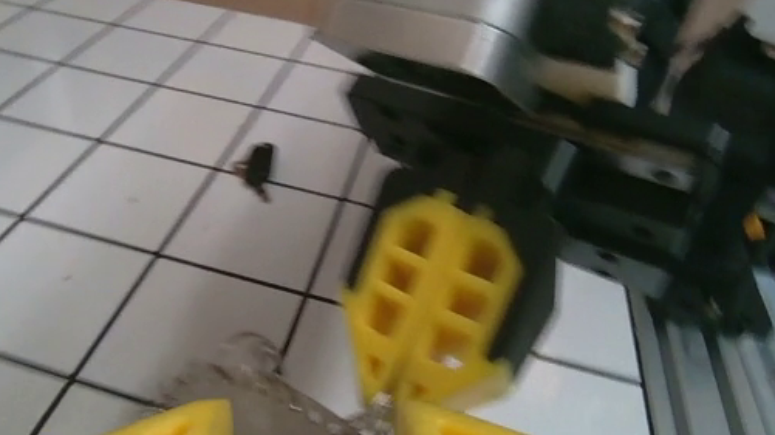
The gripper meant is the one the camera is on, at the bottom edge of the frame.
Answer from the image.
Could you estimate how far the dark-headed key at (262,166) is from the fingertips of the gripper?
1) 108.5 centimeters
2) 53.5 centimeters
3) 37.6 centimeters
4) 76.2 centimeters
3
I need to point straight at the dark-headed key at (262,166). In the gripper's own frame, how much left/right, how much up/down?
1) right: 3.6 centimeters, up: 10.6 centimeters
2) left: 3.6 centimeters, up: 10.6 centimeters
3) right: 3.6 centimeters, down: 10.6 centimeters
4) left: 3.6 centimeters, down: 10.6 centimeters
4
